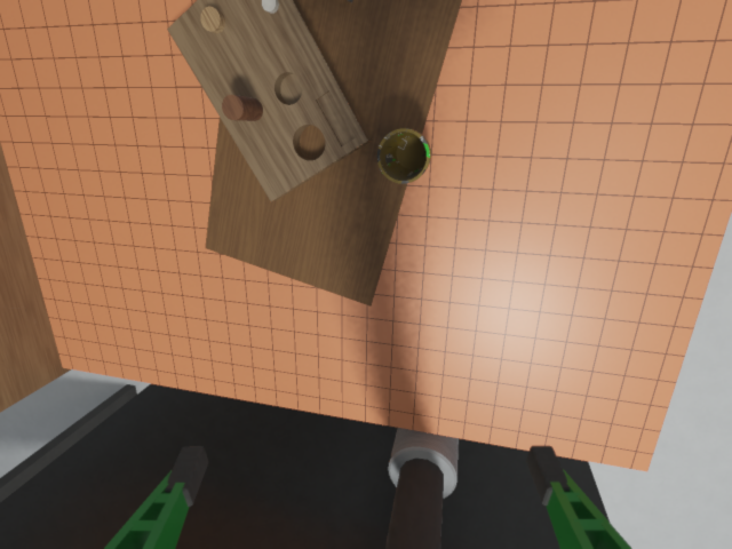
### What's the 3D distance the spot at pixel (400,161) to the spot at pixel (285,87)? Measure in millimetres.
~144 millimeters

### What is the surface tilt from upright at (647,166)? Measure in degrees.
~90°

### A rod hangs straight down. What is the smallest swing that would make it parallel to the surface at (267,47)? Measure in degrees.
~90°

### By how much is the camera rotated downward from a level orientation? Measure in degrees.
~66°

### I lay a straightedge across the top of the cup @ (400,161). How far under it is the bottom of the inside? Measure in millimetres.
~59 millimeters

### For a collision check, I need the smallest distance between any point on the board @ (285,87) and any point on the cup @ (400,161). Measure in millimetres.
~23 millimeters

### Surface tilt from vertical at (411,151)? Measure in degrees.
~90°

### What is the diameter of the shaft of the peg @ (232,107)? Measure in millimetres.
~23 millimeters

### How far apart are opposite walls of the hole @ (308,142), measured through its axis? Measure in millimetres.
~36 millimeters

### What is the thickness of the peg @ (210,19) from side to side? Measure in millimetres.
~21 millimeters

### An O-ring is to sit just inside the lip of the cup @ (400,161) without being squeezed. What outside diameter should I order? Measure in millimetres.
~42 millimeters

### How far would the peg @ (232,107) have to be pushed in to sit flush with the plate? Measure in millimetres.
~40 millimeters

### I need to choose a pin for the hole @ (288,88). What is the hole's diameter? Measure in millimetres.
~30 millimeters

